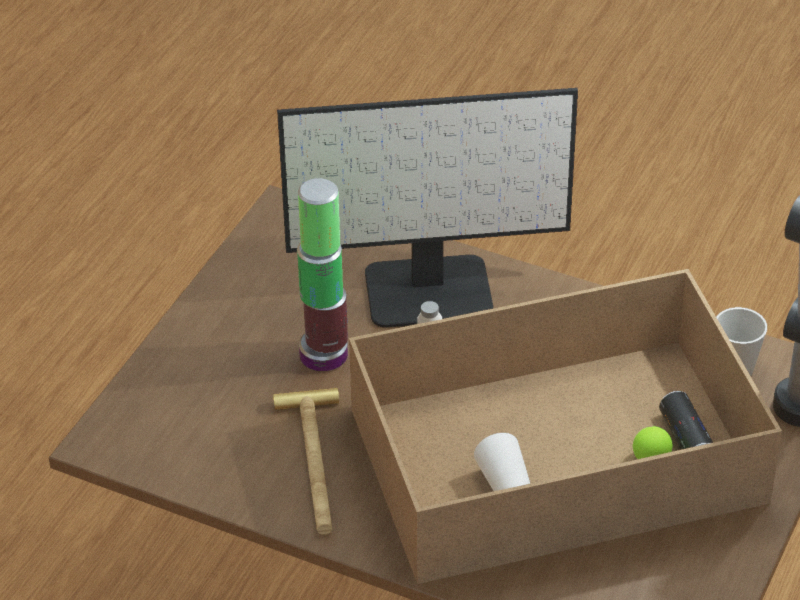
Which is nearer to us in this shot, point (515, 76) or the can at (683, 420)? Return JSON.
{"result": "can at (683, 420)"}
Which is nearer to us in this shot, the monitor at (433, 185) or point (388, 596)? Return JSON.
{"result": "monitor at (433, 185)"}
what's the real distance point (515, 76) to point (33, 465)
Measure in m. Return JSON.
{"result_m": 1.76}
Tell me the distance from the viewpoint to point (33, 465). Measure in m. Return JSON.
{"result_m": 4.65}
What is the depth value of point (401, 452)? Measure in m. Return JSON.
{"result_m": 3.60}
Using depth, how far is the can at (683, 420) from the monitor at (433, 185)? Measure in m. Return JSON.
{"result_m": 0.59}
